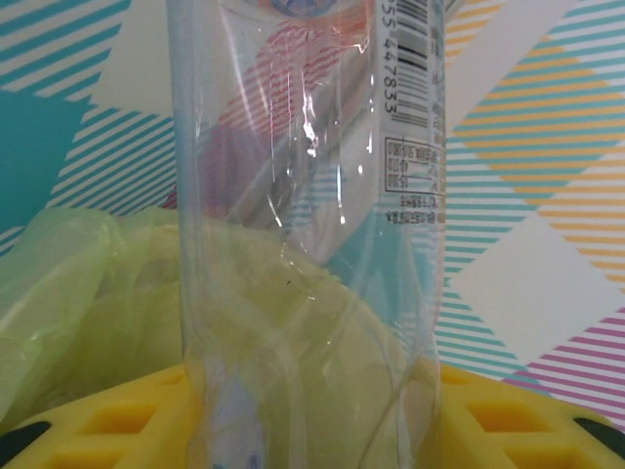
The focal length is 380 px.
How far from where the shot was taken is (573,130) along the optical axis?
26.5 centimetres

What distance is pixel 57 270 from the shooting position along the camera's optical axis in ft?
0.500

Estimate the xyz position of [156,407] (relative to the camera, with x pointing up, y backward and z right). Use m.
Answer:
(-0.031, -0.067, -0.027)

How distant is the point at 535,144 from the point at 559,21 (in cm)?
8.2

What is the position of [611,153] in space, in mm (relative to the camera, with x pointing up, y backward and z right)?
(55, -257, 206)

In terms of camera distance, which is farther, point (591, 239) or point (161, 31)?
point (591, 239)

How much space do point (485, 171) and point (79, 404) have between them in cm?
30.2

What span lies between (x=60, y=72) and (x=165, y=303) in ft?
0.510

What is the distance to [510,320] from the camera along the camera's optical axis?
0.302 meters

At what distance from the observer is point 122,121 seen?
0.669ft

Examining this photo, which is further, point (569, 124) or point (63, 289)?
point (569, 124)

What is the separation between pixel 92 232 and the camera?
0.554 ft

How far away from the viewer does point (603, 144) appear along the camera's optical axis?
0.849 feet

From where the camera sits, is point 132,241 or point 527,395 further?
point 132,241

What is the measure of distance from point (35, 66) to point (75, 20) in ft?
0.083

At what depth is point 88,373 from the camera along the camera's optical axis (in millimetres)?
256

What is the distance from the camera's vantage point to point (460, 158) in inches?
11.98

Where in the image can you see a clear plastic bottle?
(308, 195)
